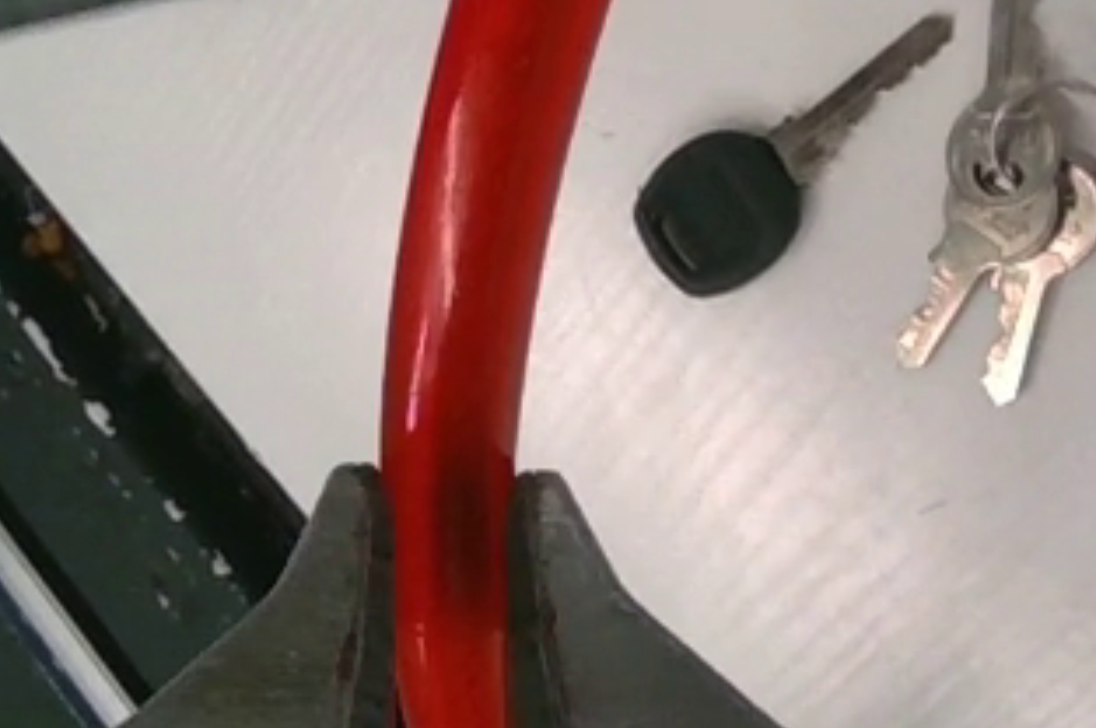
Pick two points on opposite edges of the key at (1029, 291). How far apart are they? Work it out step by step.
True size ≈ 3.7 cm
Edges: (985, 379), (1092, 170)
Apparent size = √((1092 - 985)² + (379 - 170)²) = 235 px
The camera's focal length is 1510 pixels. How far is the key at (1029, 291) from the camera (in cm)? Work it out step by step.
Distance = focal length × true size / apparent size = 1510 × 3.7 / 235 = 23.8 cm
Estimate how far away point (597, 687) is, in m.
0.089
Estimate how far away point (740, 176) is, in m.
0.260
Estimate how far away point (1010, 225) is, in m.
0.237
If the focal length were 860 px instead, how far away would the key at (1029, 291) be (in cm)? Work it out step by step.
Distance = focal length × true size / apparent size = 860 × 3.7 / 235 = 13.5 cm
